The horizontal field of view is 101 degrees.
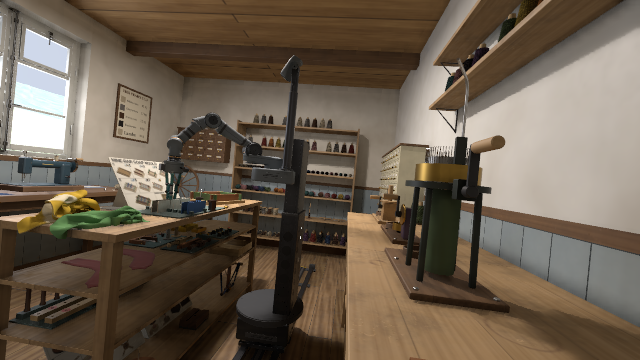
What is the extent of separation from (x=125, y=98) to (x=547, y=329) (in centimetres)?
401.4

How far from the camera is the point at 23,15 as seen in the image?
223.7 cm

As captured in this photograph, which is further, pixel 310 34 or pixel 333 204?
pixel 333 204

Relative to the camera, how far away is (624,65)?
2.057 ft

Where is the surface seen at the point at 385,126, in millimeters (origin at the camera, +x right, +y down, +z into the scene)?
(956, -781, 3863)

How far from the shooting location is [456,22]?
1.783m

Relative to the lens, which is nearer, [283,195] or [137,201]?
[137,201]

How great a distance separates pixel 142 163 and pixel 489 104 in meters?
1.877

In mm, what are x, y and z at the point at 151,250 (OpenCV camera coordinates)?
(-920, 385, 1445)

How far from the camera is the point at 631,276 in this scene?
1.862 feet

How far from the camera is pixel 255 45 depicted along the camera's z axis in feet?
9.620

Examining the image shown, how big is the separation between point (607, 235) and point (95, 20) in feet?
13.315

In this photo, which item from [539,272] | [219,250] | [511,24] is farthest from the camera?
[219,250]

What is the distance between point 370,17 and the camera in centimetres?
224.4

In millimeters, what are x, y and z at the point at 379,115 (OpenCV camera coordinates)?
(871, -944, 3873)

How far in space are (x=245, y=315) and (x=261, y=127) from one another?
2.896 m

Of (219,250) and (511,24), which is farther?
(219,250)

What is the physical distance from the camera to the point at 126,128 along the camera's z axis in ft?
10.519

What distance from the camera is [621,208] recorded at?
60.3 cm

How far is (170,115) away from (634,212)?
181.07 inches

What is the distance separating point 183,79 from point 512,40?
4.489 metres

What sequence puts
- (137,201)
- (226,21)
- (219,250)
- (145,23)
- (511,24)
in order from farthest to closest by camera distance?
(145,23) → (226,21) → (219,250) → (137,201) → (511,24)

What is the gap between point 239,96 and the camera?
13.446ft
